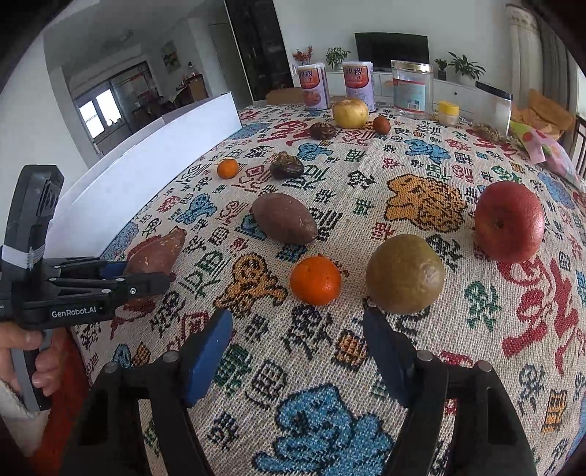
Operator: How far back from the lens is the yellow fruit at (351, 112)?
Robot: 316 millimeters
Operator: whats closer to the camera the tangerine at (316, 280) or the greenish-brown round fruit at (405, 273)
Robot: The greenish-brown round fruit
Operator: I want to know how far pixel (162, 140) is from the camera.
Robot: 305 millimeters
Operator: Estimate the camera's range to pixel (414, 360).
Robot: 68 millimeters
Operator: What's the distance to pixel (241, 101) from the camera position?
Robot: 3494 millimeters
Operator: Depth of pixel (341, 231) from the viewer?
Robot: 191 millimeters
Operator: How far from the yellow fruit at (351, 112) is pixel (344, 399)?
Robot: 383 millimeters
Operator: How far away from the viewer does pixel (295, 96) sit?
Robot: 2329 millimeters
